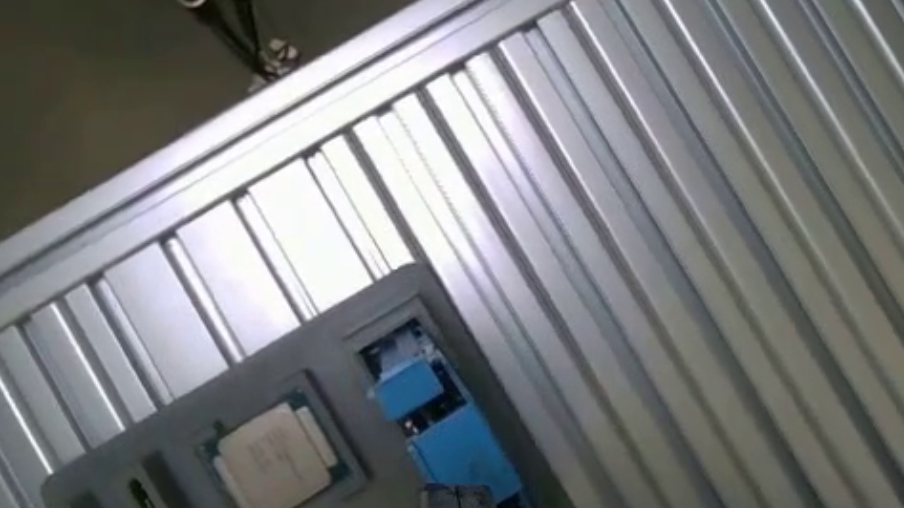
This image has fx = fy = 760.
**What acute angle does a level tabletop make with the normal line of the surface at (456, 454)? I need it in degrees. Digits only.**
85

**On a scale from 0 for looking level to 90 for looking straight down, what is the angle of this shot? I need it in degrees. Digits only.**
86

